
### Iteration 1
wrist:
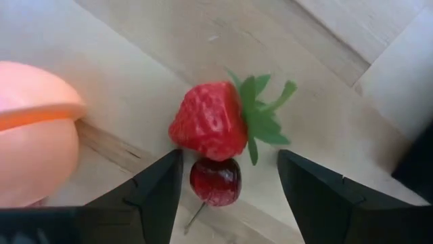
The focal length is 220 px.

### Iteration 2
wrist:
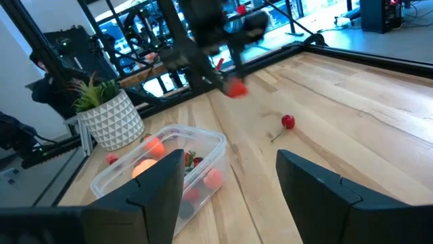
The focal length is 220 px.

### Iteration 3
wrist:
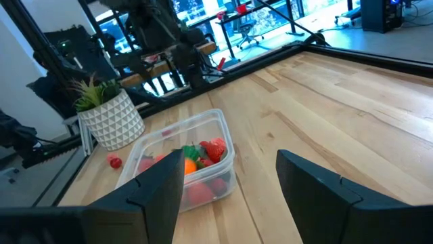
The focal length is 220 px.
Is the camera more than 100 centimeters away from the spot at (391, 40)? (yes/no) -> yes
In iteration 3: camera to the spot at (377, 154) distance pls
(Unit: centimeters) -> 27.4 centimeters
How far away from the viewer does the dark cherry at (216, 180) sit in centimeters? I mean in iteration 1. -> 10.1 centimeters
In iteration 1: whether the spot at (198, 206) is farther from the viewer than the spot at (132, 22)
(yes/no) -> yes
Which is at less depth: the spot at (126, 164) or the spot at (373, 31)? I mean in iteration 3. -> the spot at (126, 164)
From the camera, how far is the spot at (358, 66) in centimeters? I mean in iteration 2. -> 49.9 centimeters
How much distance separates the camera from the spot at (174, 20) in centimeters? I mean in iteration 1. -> 9.6 centimeters
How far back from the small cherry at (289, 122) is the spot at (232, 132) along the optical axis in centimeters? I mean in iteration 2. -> 6.8 centimeters
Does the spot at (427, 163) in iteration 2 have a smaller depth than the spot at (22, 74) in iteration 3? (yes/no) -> yes
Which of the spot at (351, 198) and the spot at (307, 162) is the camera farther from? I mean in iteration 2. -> the spot at (307, 162)
